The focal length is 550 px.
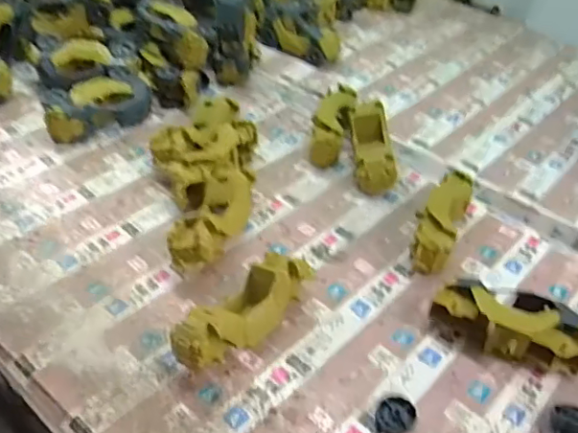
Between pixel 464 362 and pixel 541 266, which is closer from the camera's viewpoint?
pixel 464 362

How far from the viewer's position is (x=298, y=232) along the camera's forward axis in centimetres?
70.2

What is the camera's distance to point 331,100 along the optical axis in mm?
844

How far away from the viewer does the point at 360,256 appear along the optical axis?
2.223 ft

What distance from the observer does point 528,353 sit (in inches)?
21.84

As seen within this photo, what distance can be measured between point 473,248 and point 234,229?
0.302 meters

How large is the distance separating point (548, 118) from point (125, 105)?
2.197ft

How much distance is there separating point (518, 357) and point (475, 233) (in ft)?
0.668

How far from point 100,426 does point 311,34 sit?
76.7 centimetres

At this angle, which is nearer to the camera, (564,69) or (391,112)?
(391,112)

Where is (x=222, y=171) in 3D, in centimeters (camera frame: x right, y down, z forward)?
(-8.3, -5.5, 71.7)

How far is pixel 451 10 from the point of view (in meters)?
1.251

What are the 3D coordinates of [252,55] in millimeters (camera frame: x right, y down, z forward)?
(-61, -275, 988)

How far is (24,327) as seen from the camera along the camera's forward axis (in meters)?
0.573

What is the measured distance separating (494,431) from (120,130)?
2.134 feet

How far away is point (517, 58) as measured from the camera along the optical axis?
1095 millimetres

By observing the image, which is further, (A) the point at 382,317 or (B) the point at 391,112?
(B) the point at 391,112

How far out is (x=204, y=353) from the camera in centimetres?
50.7

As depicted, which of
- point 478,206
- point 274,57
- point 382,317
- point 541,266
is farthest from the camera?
point 274,57

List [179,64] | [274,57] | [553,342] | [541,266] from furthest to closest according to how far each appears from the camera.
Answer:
[274,57]
[179,64]
[541,266]
[553,342]

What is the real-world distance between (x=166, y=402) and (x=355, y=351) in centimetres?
19.6

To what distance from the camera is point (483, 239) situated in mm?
701

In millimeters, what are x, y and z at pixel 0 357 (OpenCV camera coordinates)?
(-284, 140, 550)
